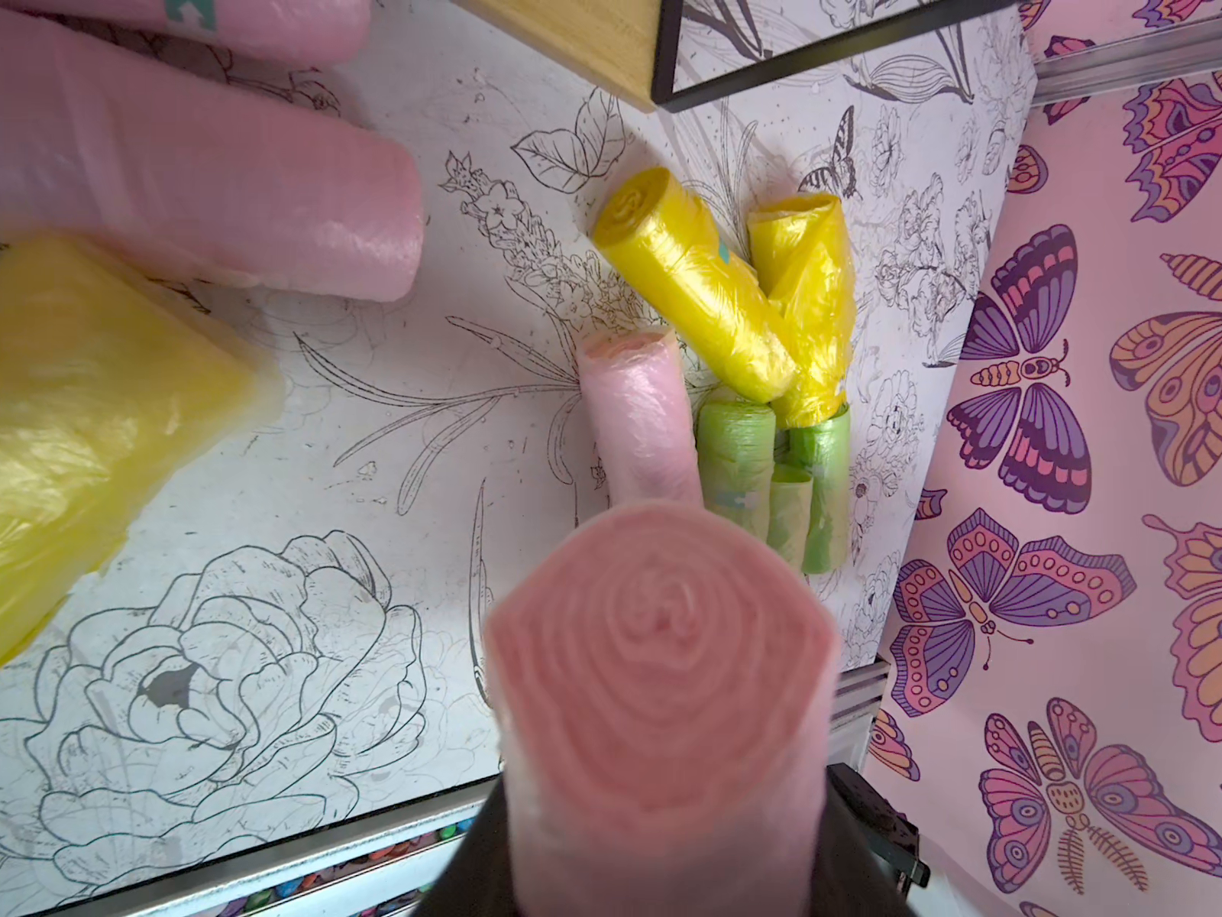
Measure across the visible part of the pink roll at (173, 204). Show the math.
True size: about 5.0 cm
Edge pixels: (160, 275), (197, 77)
Size in pixels = sqrt((197 - 160)^2 + (275 - 77)^2) = 201 px
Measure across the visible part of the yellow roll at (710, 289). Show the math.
True size: about 14.3 cm
Edge pixels: (617, 191), (794, 378)
Size in pixels = sqrt((794 - 617)^2 + (378 - 191)^2) = 257 px
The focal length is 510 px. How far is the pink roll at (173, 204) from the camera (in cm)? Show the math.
Distance = focal length * true size / size in pixels = 510 * 5.0 / 201 = 12.7 cm
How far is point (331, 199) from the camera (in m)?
0.153
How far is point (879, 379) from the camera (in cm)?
51.5
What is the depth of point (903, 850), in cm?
35.0
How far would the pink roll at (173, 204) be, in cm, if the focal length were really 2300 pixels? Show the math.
Distance = focal length * true size / size in pixels = 2300 * 5.0 / 201 = 57.2 cm
